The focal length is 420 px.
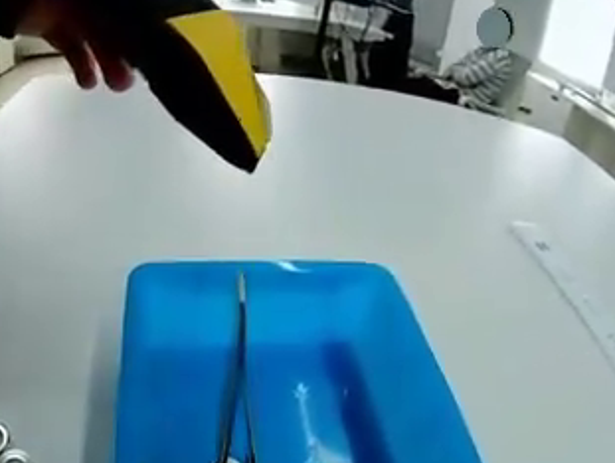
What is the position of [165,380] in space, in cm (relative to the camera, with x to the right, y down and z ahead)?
(-6.6, 7.0, 17.9)

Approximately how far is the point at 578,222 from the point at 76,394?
573 millimetres

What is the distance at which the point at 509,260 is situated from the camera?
1.133 ft

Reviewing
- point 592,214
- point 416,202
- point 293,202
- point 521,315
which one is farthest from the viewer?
point 592,214

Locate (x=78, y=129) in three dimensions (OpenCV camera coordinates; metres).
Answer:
(-0.246, -0.121, 0.403)

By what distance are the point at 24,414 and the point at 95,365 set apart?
4.5cm

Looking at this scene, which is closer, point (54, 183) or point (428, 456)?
point (428, 456)

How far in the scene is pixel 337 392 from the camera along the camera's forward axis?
0.639ft

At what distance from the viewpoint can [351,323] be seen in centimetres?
21.1

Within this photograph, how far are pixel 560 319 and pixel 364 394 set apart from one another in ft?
0.676

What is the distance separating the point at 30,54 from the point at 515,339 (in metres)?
4.733

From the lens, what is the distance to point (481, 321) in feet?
0.879

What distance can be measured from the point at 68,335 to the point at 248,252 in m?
0.129

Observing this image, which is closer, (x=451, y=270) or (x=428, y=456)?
(x=428, y=456)

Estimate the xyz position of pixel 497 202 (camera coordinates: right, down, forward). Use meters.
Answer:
(0.218, -0.038, 0.444)

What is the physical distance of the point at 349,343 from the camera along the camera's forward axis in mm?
213

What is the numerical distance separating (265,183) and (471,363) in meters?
0.223

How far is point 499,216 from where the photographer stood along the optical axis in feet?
1.355

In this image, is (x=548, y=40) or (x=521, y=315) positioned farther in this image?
(x=548, y=40)

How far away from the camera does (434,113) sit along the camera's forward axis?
0.709 metres

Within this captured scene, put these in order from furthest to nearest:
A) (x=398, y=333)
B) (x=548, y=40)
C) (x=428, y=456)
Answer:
(x=548, y=40) > (x=398, y=333) > (x=428, y=456)

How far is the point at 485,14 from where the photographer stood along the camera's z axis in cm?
188.8

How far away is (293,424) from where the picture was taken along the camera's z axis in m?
0.176
